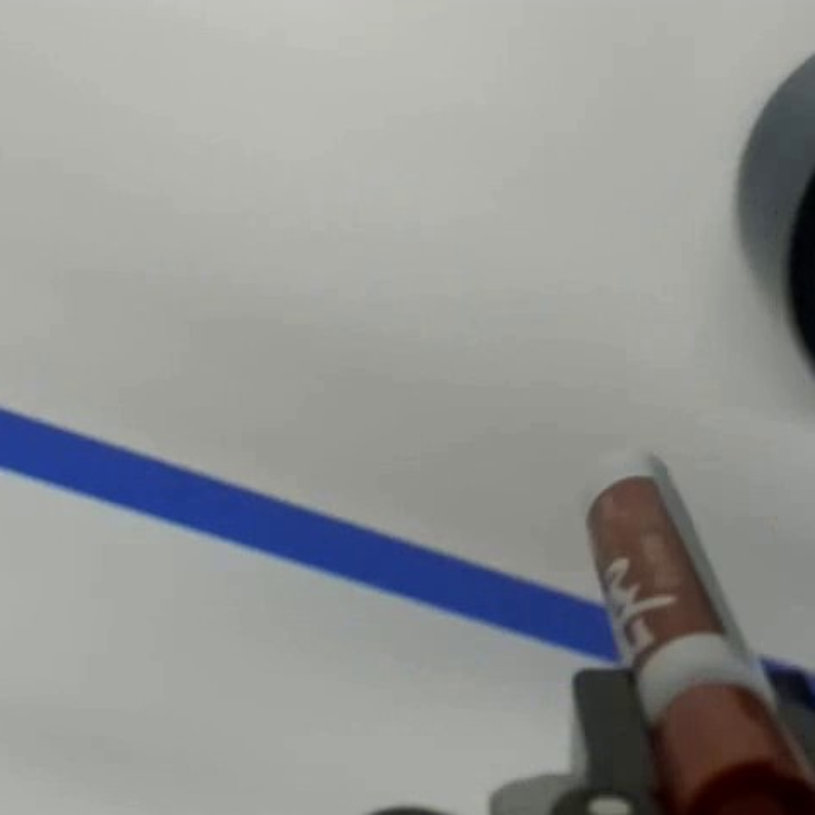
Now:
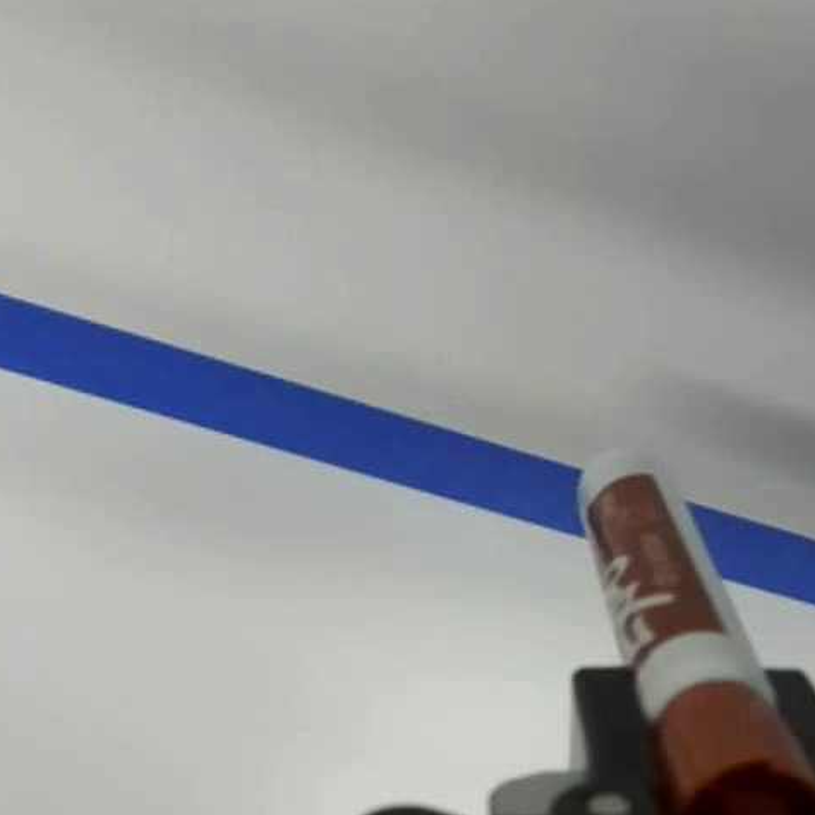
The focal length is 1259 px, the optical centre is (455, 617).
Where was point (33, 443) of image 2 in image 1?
[33, 532]
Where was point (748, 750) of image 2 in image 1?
on the gripper
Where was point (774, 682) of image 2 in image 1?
on the gripper
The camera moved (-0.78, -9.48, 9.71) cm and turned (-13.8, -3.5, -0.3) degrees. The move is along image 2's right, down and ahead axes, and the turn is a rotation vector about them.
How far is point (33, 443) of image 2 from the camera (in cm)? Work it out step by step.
In image 1: (33, 532)
Lens distortion: small
Corrected for the turn = (33, 532) rotated by (13.8, 3.5, 0.3) degrees = (101, 219)
Parallax in y = 219 - 443 = -224 px
Pixels from centre = 219 - 617 = -398 px
Depth = (focal length * move down - pixels from centre * move ahead) / parallax = (1259 * (-9.48) - (-398) * 9.71) / (-224) = (-11935.32 - (-3864.58)) / (-224) = -8070.74 / (-224) = 36.0 cm
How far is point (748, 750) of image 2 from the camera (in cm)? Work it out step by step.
In image 1: it moves with the camera, so can't triangulate
Depth: about 14.3 cm
